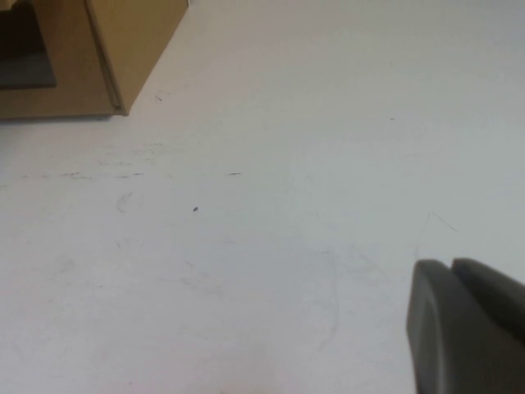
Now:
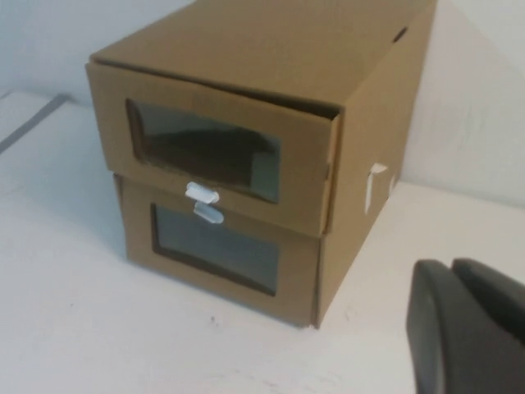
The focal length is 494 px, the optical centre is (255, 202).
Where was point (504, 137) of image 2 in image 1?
out of view
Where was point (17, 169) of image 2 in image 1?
out of view
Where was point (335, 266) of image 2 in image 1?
[124, 32]
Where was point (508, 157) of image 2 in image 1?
out of view
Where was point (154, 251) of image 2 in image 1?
out of view
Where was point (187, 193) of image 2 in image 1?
out of view
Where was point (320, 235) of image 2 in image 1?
out of view
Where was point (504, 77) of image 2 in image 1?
out of view
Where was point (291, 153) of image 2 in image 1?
out of view
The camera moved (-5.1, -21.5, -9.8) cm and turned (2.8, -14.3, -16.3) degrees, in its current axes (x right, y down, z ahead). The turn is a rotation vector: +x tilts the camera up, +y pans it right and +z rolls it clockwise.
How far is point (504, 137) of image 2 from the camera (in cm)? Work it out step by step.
Same point in image 1: out of view, so can't triangulate
Depth by eye ≈ 69.4 cm
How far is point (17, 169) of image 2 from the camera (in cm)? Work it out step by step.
Same point in image 1: out of view, so can't triangulate
Depth by eye ≈ 87.1 cm
